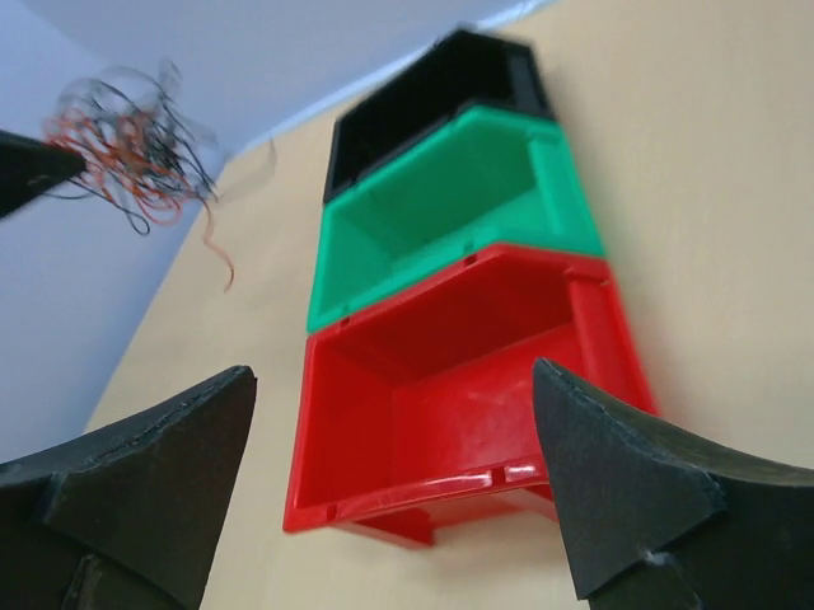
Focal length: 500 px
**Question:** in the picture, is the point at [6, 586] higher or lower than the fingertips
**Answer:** In the picture, the point at [6, 586] appears lower than the fingertips.

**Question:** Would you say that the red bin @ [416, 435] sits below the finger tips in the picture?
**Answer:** Yes.

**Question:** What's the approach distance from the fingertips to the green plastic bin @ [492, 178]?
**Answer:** 22.0 centimetres in the pointing direction.

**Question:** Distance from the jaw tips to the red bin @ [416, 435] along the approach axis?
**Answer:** Still 6.6 centimetres.

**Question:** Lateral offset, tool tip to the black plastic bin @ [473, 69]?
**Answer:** 6.0 centimetres right to line up with the black plastic bin @ [473, 69].

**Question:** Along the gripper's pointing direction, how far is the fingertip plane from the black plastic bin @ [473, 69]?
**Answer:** The black plastic bin @ [473, 69]: 33.3 centimetres.

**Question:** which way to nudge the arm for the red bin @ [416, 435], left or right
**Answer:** Should be right.

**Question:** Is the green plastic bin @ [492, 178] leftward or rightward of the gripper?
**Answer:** The green plastic bin @ [492, 178]? right.

